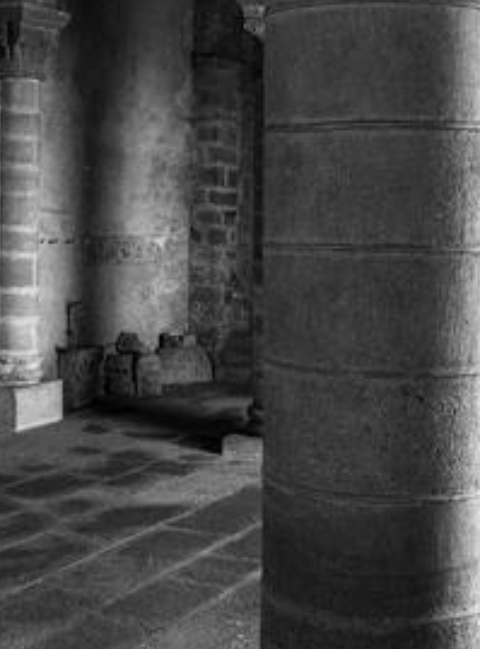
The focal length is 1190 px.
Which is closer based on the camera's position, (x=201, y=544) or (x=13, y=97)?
(x=201, y=544)

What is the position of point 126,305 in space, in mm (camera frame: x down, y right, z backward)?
(-187, -1041, -11159)

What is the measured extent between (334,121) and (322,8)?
250 mm

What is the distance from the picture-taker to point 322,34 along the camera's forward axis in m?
2.55

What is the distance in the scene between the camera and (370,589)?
264 centimetres

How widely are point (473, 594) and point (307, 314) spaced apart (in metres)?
0.74

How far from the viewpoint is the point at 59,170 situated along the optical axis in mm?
10060

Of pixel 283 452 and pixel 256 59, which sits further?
pixel 256 59

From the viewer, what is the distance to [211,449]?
8.38 m

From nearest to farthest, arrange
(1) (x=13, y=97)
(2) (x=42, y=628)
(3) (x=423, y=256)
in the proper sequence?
(3) (x=423, y=256) → (2) (x=42, y=628) → (1) (x=13, y=97)

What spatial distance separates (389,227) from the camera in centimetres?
253

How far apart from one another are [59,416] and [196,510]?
3067mm

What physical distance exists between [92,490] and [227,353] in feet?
16.8

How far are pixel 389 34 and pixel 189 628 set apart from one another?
2919 millimetres

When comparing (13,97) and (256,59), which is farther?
(256,59)

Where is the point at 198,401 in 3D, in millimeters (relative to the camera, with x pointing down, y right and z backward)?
(659, -348, -10494)

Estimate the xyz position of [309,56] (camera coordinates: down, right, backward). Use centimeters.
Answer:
(-59, 15, -257)

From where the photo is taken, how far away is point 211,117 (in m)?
12.0

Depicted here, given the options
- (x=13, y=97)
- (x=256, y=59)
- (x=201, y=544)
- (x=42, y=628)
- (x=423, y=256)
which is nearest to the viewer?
(x=423, y=256)

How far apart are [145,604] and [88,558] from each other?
0.73 metres

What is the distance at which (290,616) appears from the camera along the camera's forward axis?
276 cm

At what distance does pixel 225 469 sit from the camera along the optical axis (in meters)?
7.77

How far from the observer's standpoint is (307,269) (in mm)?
2619
